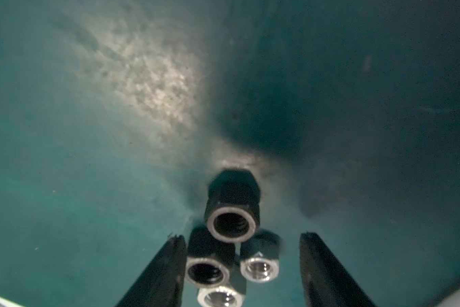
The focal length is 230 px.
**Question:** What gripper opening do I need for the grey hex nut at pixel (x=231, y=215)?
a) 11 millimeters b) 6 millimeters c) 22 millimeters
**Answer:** c) 22 millimeters

